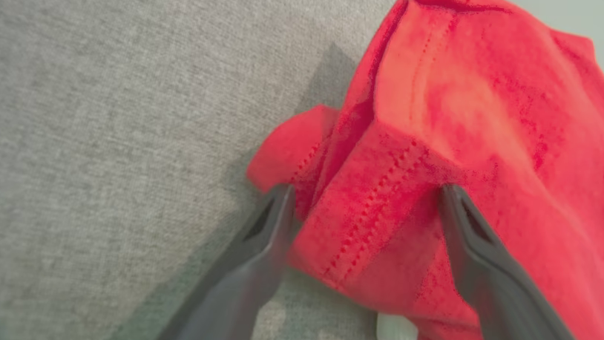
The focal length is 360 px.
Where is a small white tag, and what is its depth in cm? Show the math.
Pixel: (395, 329)
Edge pixels: (376, 327), (417, 334)
Size in pixels = sqrt((417 - 376)^2 + (334 - 327)^2) = 42 px
Physical size: about 1.5 cm
Depth = focal length * physical size / size in pixels = 360 * 1.5 / 42 = 12.9 cm
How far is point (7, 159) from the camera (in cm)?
7.7
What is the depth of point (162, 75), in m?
0.11
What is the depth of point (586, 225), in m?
0.15
